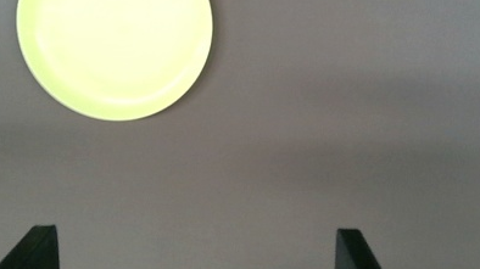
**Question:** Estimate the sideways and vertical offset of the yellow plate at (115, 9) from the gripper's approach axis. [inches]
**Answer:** Left by 4.0 inches / up by 3.3 inches.

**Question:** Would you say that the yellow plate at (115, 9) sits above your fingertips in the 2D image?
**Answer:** Yes.

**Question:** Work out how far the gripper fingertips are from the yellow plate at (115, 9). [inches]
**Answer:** 13.1 inches.

